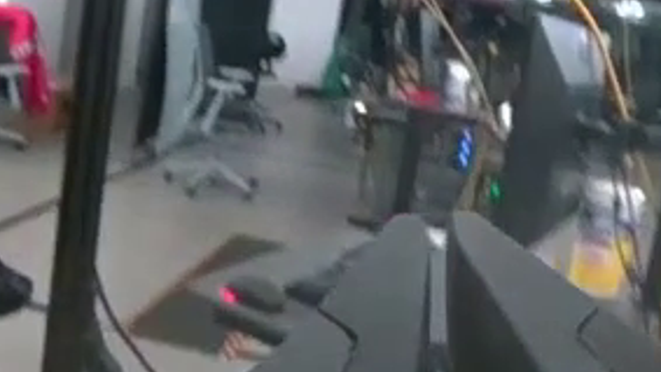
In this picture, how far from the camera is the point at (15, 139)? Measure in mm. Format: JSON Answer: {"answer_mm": 5263}
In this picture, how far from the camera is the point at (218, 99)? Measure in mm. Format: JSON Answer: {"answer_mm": 4988}
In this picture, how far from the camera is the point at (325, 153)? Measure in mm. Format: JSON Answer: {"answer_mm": 5956}
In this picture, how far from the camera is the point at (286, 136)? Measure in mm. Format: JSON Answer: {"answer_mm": 6133}
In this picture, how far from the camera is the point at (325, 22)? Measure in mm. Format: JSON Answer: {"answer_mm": 5375}
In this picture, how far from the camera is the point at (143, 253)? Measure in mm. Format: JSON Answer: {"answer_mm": 3907}
